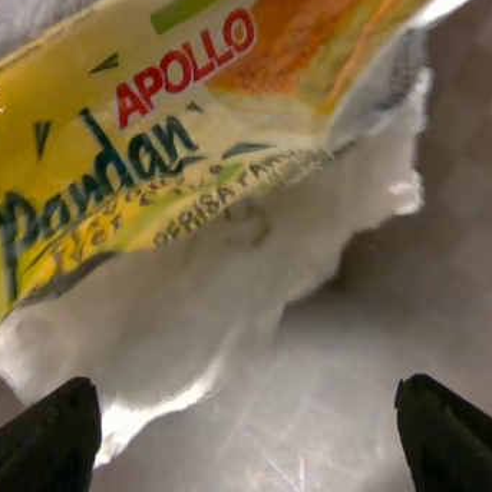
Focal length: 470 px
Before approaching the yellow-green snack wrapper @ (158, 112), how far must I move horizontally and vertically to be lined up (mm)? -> left by 16mm, up by 54mm
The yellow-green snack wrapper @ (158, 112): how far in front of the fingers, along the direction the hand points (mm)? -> ~19mm
